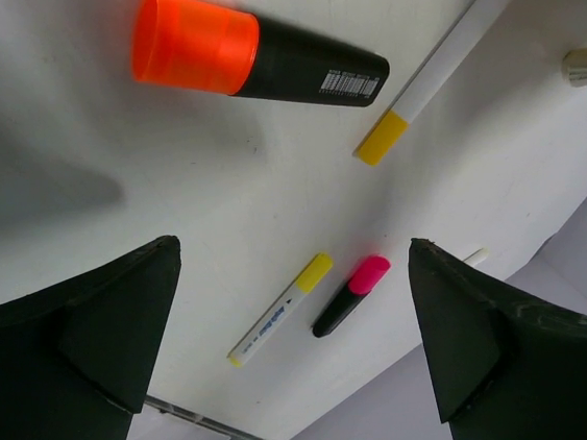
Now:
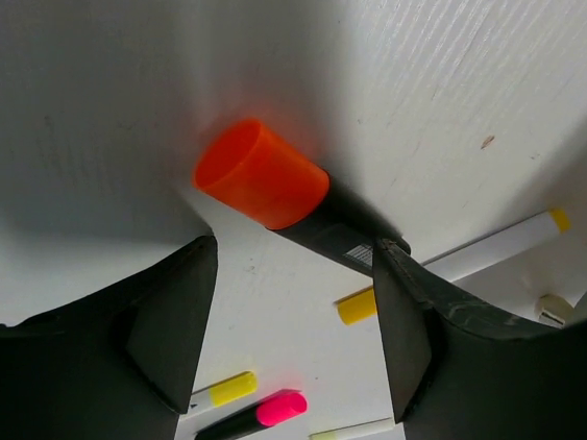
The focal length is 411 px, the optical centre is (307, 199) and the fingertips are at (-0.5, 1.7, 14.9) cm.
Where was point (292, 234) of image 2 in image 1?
[254, 90]
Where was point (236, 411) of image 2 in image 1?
[333, 293]
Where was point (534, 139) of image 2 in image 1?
out of view
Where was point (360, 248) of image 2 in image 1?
[331, 77]
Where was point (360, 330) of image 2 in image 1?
[392, 162]
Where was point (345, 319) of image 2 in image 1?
[370, 162]
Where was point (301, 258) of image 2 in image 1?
[292, 119]
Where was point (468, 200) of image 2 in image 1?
out of view
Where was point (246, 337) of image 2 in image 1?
[295, 220]
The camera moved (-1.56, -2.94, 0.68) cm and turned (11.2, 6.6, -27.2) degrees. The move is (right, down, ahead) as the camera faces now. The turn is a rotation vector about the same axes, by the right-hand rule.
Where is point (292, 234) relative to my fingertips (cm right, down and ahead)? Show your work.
Same point in image 1: (254, 90)
Lens distortion: small
With the camera's turn undone = (254, 90) rotated by (-11.2, -6.6, 27.2) degrees = (246, 146)
Parallax in y = 146 - 234 = -88 px
Pixels from centre = 146 - 199 = -53 px
Depth = (focal length × move down - pixels from centre × move ahead) / parallax = (411 × (-2.94) - (-53) × 0.68) / (-88) = (-1208.34 - (-36.04)) / (-88) = -1172.3 / (-88) = 13.3 cm
Right of the camera = (x - centre x) × depth / focal length = (292 - 307) × 13.3 / 411 = -0.5 cm
Down from the camera = (y - centre y) × depth / focal length = (234 - 199) × 13.3 / 411 = 1.1 cm
From the fingertips = (right, down, depth) - fingertips = (-0.5, 1.1, 13.3) - (-0.5, 1.7, 14.9) = (0.0, -0.6, -1.6) cm
Would closing now pinch that exact spot? maybe
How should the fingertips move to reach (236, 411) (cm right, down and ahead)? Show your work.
Same point in image 1: (333, 293)
Lens distortion: small
With the camera's turn undone = (333, 293) rotated by (-11.2, -6.6, 27.2) degrees = (218, 371)
Parallax in y = 371 - 411 = -40 px
Pixels from centre = 371 - 199 = 172 px
Depth = (focal length × move down - pixels from centre × move ahead) / parallax = (411 × (-2.94) - 172 × 0.68) / (-40) = (-1208.34 - 116.96) / (-40) = -1325.3 / (-40) = 33.1 cm
Right of the camera ≈ -5.8 cm
Down from the camera ≈ 17.2 cm
From the fingertips = (right, down, depth) - fingertips = (-5.8, 17.2, 33.1) - (-0.5, 1.7, 14.9) = (-5.3, 15.5, 18.2) cm
Would closing now pinch that exact spot? no
